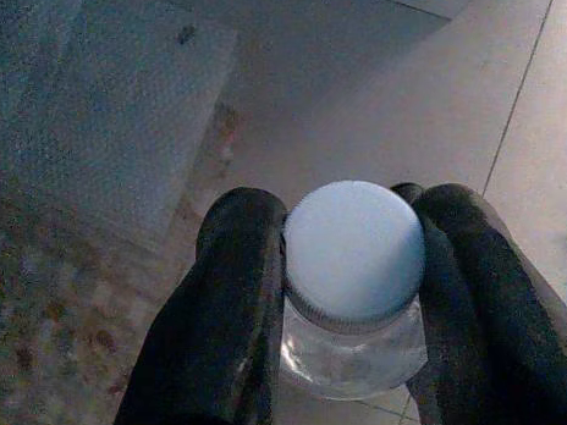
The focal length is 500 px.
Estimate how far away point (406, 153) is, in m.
0.61
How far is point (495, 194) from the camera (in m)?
0.61
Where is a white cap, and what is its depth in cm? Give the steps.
Position in the image: (353, 237)
Edge pixels: (354, 181), (354, 330)
Size in pixels = 330 - 181 = 149 px
Real size ≈ 2.6 cm
Depth = focal length · real size / size in pixels = 500 · 2.6 / 149 = 8.7 cm
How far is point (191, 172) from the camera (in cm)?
62.1
